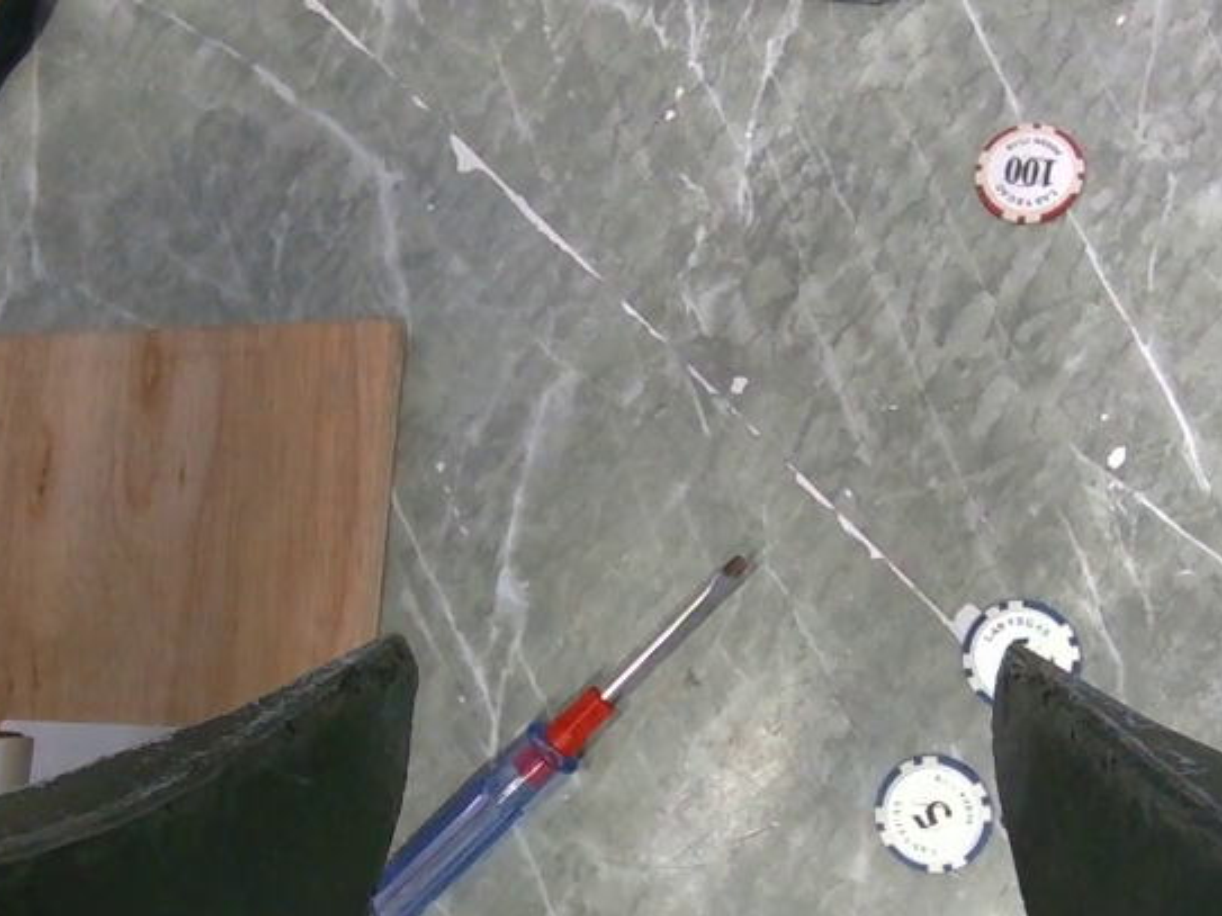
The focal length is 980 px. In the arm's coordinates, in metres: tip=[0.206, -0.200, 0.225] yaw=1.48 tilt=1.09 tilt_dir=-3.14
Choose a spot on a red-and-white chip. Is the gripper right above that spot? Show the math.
Red-and-white chip: at (1034, 167)
Where the gripper would land: (833, 705)
Error right in the picture ≈ 0.080 m
Error up in the picture ≈ 0.201 m
Picture right, in the arm's axes = (cos(yaw), sin(yaw)) = (cos(1.48), sin(1.48)) = (0.091, 0.996)
Picture up, in the arm's axes = (-sin(yaw), cos(yaw)) = (-0.996, 0.091)
Move = error right × picture right + error up × picture up = 0.080 × (0.091, 0.996) + 0.201 × (-0.996, 0.091) = (-0.193, 0.098) m
Goal = tip + move = (0.206, -0.200) + (-0.193, 0.098) = (0.013, -0.102) m
Length of the move = √((-0.193)² + 0.098²) = 0.216 m
Lined up (within 0.02 m)? 0.216 ≥ 0.02, so no
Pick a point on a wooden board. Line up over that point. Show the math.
Wooden board: at (158, 539)
Where the gripper would land: (833, 705)
Error right in the picture ≈ -0.283 m
Error up in the picture ≈ 0.068 m
Picture right, in the arm's axes = (cos(yaw), sin(yaw)) = (cos(1.48), sin(1.48)) = (0.091, 0.996)
Picture up, in the arm's axes = (-sin(yaw), cos(yaw)) = (-0.996, 0.091)
Move = error right × picture right + error up × picture up = -0.283 × (0.091, 0.996) + 0.068 × (-0.996, 0.091) = (-0.093, -0.276) m
Goal = tip + move = (0.206, -0.200) + (-0.093, -0.276) = (0.113, -0.476) m
Length of the move = √((-0.093)² + (-0.276)²) = 0.291 m
Lined up before the move (within 0.02 m)? 0.291 ≥ 0.02, so no
